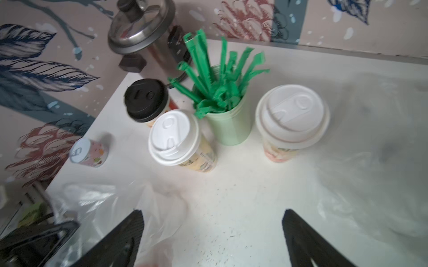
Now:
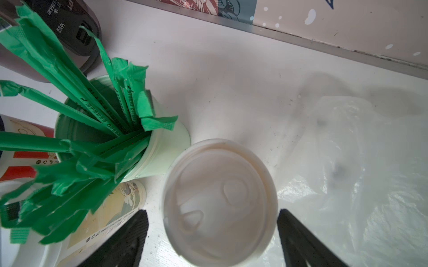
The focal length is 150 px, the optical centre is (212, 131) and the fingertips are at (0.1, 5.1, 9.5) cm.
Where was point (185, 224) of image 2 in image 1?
[274, 118]
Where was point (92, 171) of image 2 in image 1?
[229, 82]
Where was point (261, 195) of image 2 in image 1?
[320, 105]
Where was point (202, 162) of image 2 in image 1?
[282, 91]
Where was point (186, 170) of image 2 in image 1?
[273, 95]
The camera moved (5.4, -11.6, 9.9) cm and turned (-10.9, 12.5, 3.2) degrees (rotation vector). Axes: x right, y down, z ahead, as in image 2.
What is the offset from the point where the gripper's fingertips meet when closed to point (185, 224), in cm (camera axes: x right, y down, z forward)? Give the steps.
Match in image 1: (274, 118)
Lens distortion: small
Without the rotation = (274, 118) rotated by (10.9, -12.5, -3.2) degrees = (238, 88)
Parallax in y = 88 - 224 = -136 px
Pixels from centre = 88 - 131 = -43 px
Depth = (focal length * move down - pixels from centre * move ahead) / parallax = (150 * (-11.6) - (-43) * 9.9) / (-136) = (-1740 - (-425.7)) / (-136) = -1314.3 / (-136) = 9.7 cm
Right of the camera: about -1.8 cm
Down from the camera: about 5.6 cm
Offset = (right, down, depth) - fingertips = (-1.8, 5.6, 9.7) - (0.1, 5.1, 9.5) = (-1.9, 0.5, 0.2) cm
Between the fingers? yes
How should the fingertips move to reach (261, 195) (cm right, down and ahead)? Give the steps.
Match in image 1: (320, 105)
Lens distortion: small
Without the rotation = (320, 105) rotated by (10.9, -12.5, -3.2) degrees = (278, 74)
Parallax in y = 74 - 195 = -121 px
Pixels from centre = 74 - 131 = -57 px
Depth = (focal length * move down - pixels from centre * move ahead) / parallax = (150 * (-11.6) - (-57) * 9.9) / (-121) = (-1740 - (-564.3)) / (-121) = -1175.7 / (-121) = 9.7 cm
Right of the camera: about 3.2 cm
Down from the camera: about 3.9 cm
Offset = (right, down, depth) - fingertips = (3.2, 3.9, 9.7) - (0.1, 5.1, 9.5) = (3.1, -1.2, 0.2) cm
Between the fingers? maybe
